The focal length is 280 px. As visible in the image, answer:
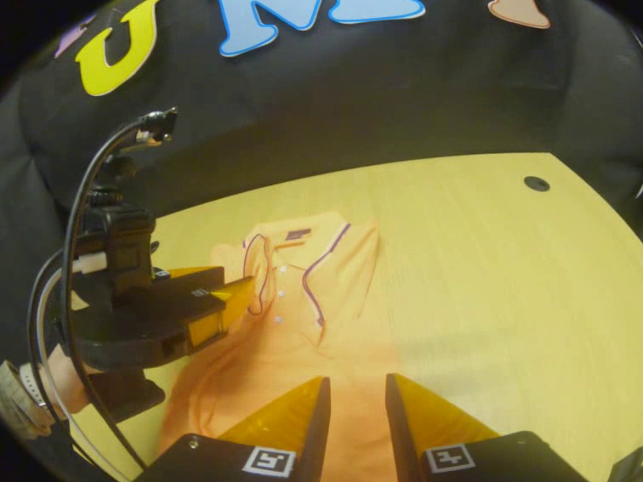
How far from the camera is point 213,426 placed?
0.715 ft

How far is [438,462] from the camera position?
4.9 cm

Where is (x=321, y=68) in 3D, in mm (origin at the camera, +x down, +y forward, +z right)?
(-362, 407, -12)

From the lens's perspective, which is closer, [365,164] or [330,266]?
[330,266]

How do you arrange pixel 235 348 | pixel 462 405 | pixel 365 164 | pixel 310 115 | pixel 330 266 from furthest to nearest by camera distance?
pixel 365 164, pixel 310 115, pixel 330 266, pixel 235 348, pixel 462 405

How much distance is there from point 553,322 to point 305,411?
0.288 metres

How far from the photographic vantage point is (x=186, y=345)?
15.9 centimetres

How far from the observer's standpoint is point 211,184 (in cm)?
63.5

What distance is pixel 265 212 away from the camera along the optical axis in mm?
551

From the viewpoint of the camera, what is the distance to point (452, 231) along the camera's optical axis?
375mm

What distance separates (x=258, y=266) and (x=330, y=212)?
0.558ft

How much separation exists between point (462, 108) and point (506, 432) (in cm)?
60.6

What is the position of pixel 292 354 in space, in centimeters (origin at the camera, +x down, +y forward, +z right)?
(14.1, 27.5, -3.5)

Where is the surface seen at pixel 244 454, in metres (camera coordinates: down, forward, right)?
(0.075, 0.059, -0.028)

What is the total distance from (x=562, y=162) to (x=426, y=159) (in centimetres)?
37.4

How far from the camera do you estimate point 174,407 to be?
0.805 ft

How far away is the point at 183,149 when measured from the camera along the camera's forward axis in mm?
548

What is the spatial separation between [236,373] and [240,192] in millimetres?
507

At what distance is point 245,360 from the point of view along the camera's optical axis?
28.3 cm

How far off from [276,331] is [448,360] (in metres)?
0.200

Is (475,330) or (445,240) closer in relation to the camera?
(475,330)

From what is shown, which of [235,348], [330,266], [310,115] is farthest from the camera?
[310,115]

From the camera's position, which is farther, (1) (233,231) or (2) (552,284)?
(1) (233,231)
